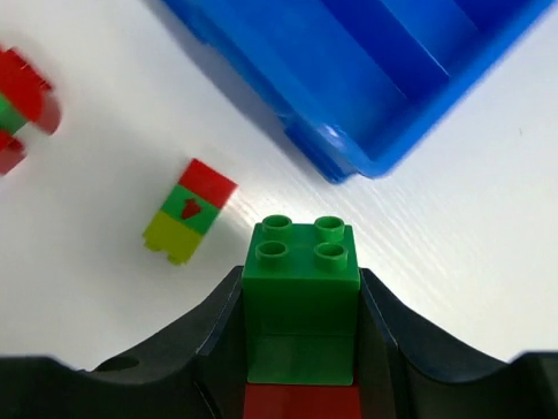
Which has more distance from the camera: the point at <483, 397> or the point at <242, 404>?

The point at <242, 404>

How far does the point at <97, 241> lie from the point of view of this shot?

11.8 inches

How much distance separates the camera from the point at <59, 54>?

11.9 inches

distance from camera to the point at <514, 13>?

10.7 inches

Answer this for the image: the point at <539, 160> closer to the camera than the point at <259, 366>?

No

